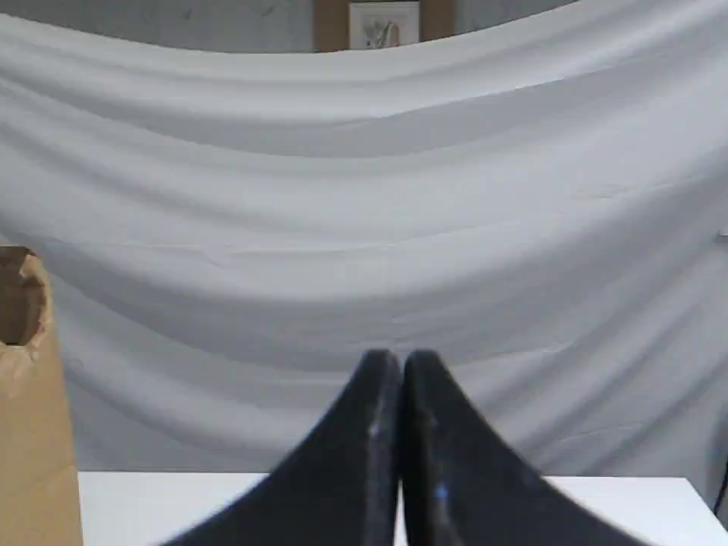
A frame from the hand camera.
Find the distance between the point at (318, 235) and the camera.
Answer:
Approximately 1258 millimetres.
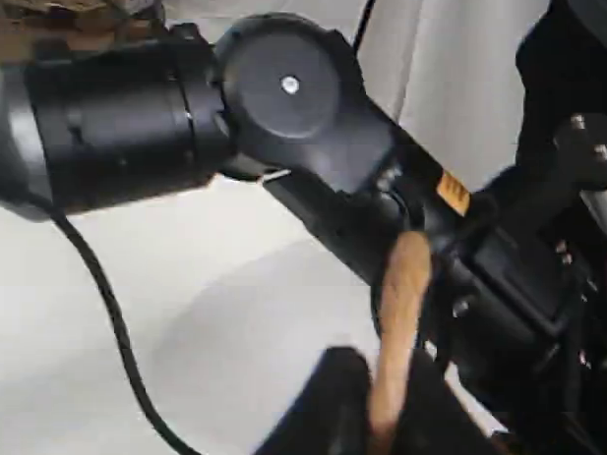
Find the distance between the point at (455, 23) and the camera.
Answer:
Approximately 1606 millimetres.
